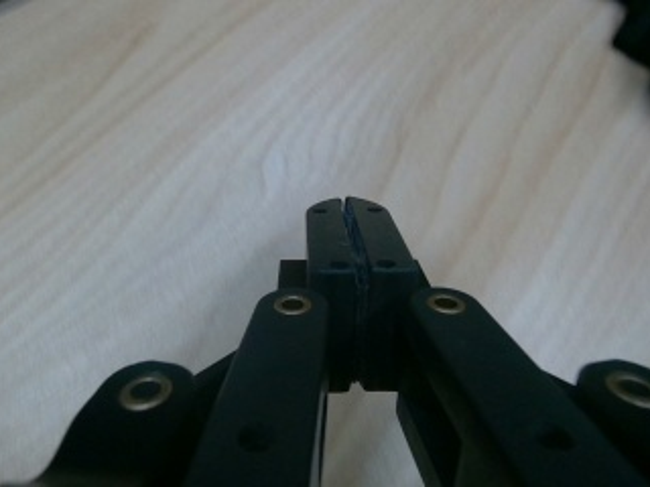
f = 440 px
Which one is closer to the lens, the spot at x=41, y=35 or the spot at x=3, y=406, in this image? The spot at x=3, y=406 is closer to the camera.
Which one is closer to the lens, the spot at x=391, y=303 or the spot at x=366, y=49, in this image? The spot at x=391, y=303 is closer to the camera.
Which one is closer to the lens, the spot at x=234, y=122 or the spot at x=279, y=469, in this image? The spot at x=279, y=469 is closer to the camera.
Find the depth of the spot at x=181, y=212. 13.1 cm.
